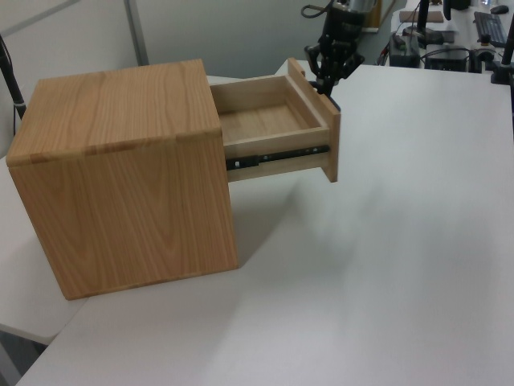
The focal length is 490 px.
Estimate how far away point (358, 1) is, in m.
0.911
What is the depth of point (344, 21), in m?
0.937
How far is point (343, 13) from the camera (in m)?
0.973
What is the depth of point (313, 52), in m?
0.977
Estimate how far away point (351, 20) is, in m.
0.935
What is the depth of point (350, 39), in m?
0.956
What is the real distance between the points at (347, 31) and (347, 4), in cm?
5.1
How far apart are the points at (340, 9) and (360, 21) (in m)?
0.045
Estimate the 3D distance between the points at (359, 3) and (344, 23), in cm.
4.5
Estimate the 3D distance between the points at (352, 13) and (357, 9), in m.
0.018
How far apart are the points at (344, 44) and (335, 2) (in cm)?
9.0
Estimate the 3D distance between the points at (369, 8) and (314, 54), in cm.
13.3
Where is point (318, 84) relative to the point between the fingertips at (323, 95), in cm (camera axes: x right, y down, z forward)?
-1.3, -1.8, -1.8
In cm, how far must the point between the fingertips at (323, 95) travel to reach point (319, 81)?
3.3
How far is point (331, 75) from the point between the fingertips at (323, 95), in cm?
4.4
